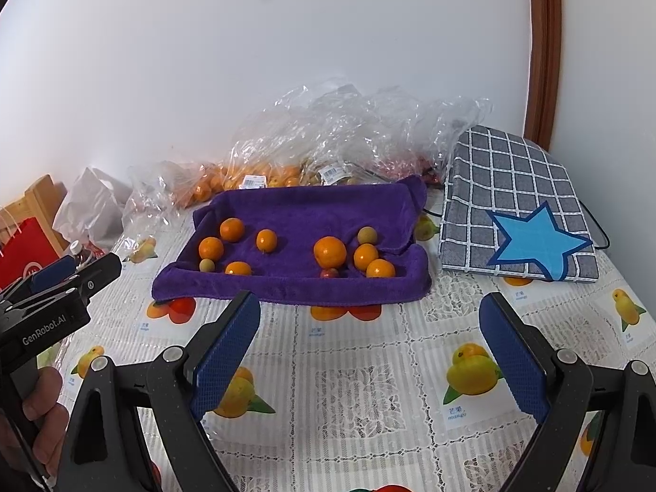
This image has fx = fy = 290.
A point further along the ray from the large orange at (x=328, y=250) past the blue star lies on which side of the blue star, left or right? Right
If a hand at the photo's centre reaches for the blue star, does it go left or right? Right
